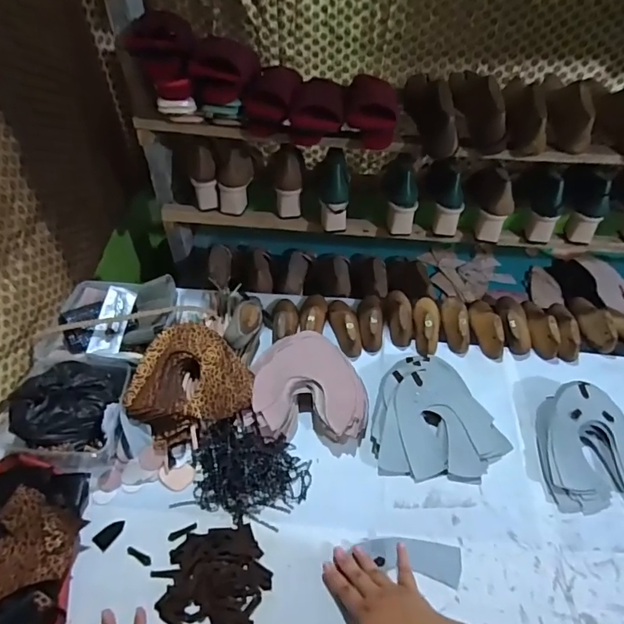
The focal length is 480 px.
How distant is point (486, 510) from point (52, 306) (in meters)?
0.83

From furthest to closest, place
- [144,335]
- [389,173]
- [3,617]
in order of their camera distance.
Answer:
[389,173] > [144,335] > [3,617]

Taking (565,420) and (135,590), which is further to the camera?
(565,420)

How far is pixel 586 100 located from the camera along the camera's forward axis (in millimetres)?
803

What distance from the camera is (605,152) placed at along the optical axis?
82.6 centimetres

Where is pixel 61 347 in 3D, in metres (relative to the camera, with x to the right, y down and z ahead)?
(-0.454, 0.064, 0.868)

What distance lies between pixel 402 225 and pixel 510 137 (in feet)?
0.81

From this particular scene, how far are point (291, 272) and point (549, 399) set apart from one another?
58.4cm

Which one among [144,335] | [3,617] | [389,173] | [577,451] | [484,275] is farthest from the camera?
[484,275]

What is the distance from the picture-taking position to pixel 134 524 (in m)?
0.68

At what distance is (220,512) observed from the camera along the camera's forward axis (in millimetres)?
696

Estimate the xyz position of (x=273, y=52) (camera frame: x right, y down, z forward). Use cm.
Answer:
(-8.6, -58.3, 108.2)

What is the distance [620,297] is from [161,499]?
1.15 meters

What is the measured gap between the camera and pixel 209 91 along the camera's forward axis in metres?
0.79

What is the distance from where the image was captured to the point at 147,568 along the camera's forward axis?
0.64 metres

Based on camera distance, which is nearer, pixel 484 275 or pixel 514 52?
pixel 514 52

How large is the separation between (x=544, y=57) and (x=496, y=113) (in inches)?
16.08

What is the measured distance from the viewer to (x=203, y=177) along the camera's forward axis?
38.92 inches

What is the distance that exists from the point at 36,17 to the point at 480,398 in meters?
1.03

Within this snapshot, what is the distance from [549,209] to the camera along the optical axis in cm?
92.4

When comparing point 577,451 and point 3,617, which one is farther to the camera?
point 577,451

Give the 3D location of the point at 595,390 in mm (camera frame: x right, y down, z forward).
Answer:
(475, 131, 795)

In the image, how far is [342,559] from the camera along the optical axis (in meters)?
0.63
